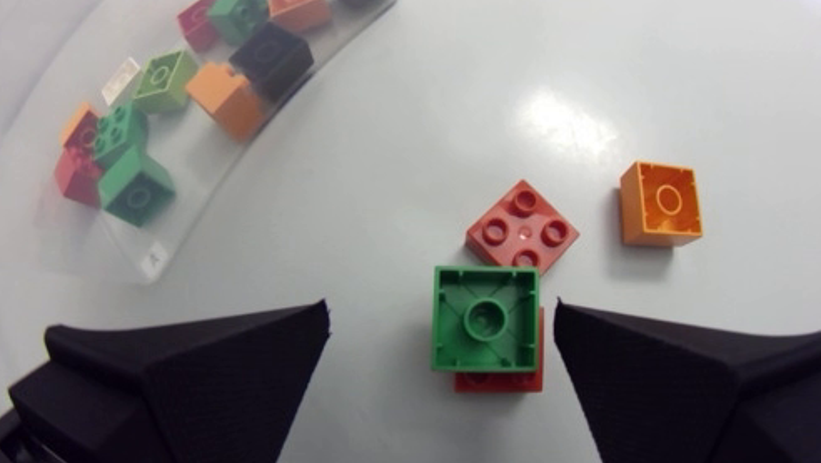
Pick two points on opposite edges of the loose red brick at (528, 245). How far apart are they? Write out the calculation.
Actual size ≈ 3.1 cm
Opposite edges: (491, 208), (549, 266)
Size in the image = √((549 - 491)² + (266 - 208)²) = 82 px
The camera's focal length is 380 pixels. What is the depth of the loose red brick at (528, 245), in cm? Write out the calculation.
Depth = focal length · actual size / size in the image = 380 · 3.1 / 82 = 14.4 cm
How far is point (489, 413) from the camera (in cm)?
13.5
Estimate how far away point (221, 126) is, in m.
0.146
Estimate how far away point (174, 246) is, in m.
0.158
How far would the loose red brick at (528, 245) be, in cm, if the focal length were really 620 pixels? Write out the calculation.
Depth = focal length · actual size / size in the image = 620 · 3.1 / 82 = 23.4 cm
